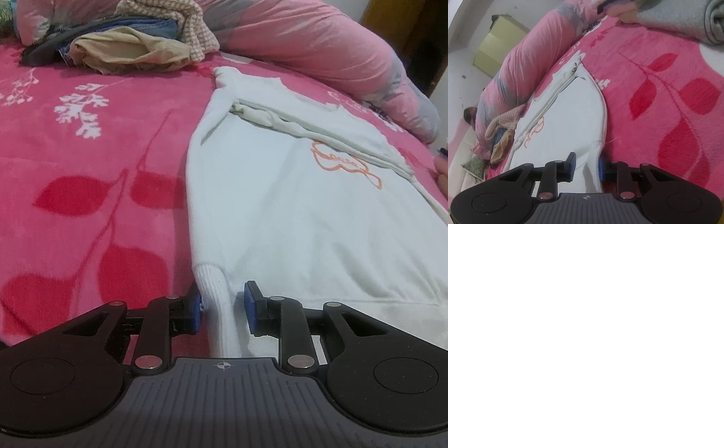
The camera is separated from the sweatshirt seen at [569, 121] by 26 centimetres.
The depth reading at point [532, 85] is 84 centimetres.
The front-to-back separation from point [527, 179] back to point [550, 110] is 35 centimetres.
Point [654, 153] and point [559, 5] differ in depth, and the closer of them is point [654, 153].
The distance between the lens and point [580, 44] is 69 centimetres.
